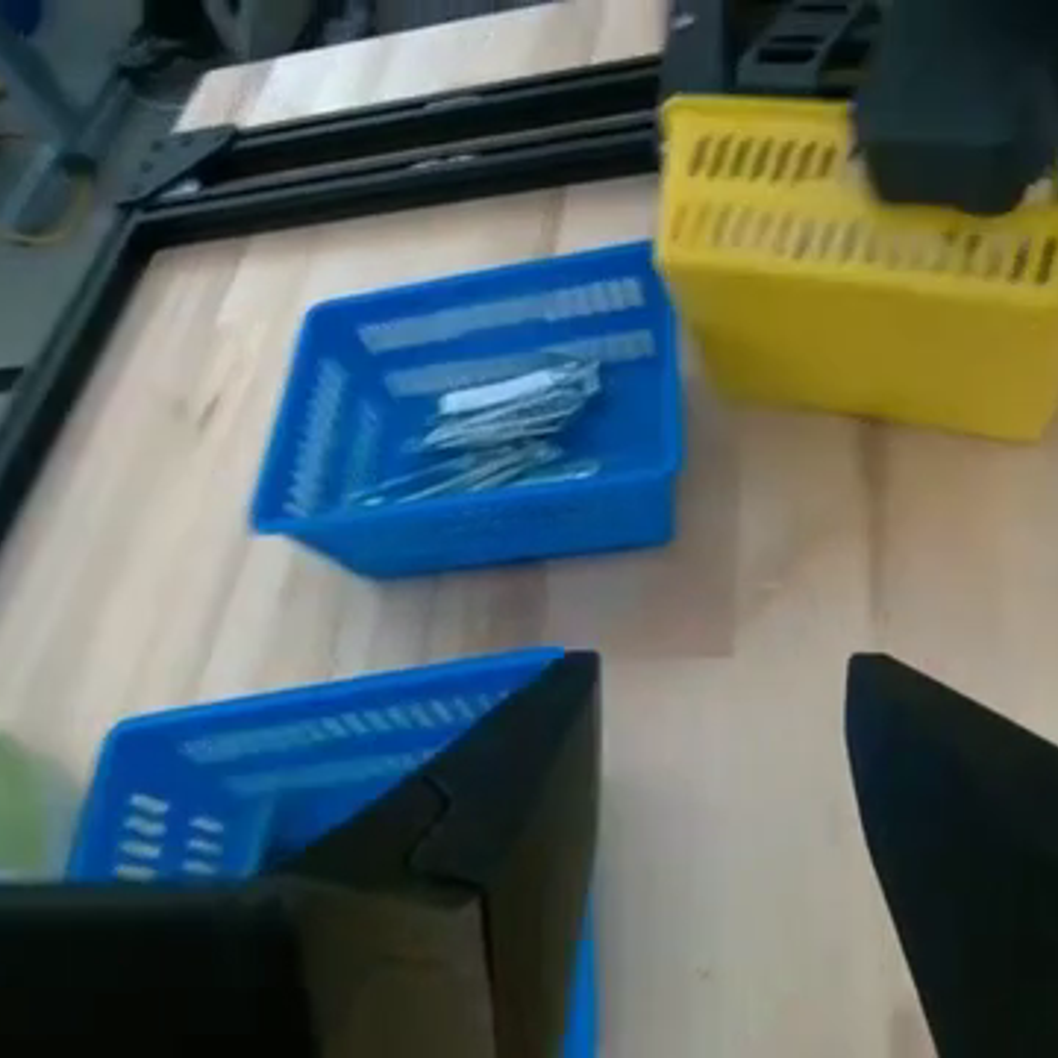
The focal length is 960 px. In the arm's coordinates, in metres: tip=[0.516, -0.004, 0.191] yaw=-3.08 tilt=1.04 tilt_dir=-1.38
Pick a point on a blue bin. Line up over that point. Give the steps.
Blue bin: at (239, 777)
Going straight down, the gripper lands at: (843, 1042)
Error right in the image ≈ -0.183 m
Error up in the image ≈ 0.080 m
Image right, in the arm's axes = (cos(yaw), sin(yaw)) = (cos(-3.08), sin(-3.08)) = (-0.998, -0.062)
Image up, in the arm's axes = (-sin(yaw), cos(yaw)) = (0.062, -0.998)
Move = error right × image right + error up × image up = -0.183 × (-0.998, -0.062) + 0.080 × (0.062, -0.998) = (0.188, -0.068) m
New position = tip + move = (0.516, -0.004) + (0.188, -0.068) = (0.704, -0.072) m
Length of the move = √(0.188² + (-0.068)²) = 0.200 m
Lined up before moving (within 0.02 m)? 0.200 ≥ 0.02, so no
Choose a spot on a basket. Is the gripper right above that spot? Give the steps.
Basket: at (409, 342)
Going straight down, the gripper lands at: (843, 1042)
Error right in the image ≈ -0.138 m
Error up in the image ≈ 0.253 m
Image right, in the arm's axes = (cos(yaw), sin(yaw)) = (cos(-3.08), sin(-3.08)) = (-0.998, -0.062)
Image up, in the arm's axes = (-sin(yaw), cos(yaw)) = (0.062, -0.998)
Move = error right × image right + error up × image up = -0.138 × (-0.998, -0.062) + 0.253 × (0.062, -0.998) = (0.153, -0.244) m
New position = tip + move = (0.516, -0.004) + (0.153, -0.244) = (0.669, -0.248) m
Length of the move = √(0.153² + (-0.244)²) = 0.288 m
Lined up (within 0.02 m)? 0.288 ≥ 0.02, so no
